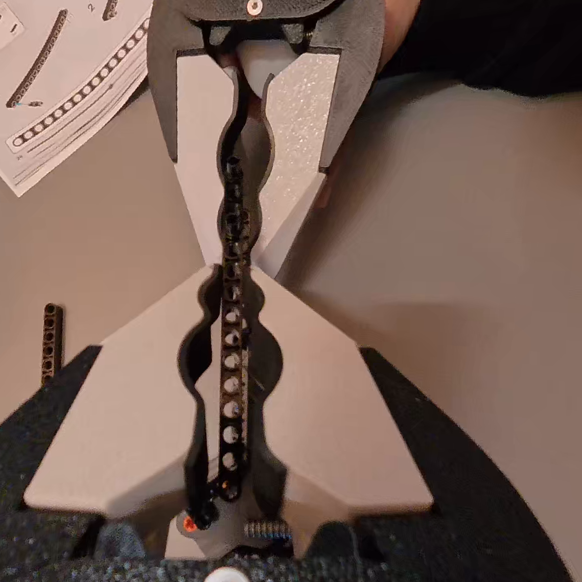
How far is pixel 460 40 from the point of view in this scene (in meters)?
0.235

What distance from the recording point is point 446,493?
6.9 centimetres

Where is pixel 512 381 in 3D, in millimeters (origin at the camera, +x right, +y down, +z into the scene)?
(110, 48, 231)

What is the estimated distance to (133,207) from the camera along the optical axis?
0.244 meters

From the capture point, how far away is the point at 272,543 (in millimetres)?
194

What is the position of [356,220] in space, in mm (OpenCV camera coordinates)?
(34, -39, 250)

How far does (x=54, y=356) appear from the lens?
210 millimetres

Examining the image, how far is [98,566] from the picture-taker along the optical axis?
0.155 ft

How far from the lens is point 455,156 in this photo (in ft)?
0.866

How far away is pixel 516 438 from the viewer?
0.223 meters

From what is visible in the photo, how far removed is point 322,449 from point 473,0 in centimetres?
23.3

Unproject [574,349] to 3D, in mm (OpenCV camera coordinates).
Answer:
(142, 32, 237)

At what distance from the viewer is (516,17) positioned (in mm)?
232

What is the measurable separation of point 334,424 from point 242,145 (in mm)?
208

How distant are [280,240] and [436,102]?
0.534 feet
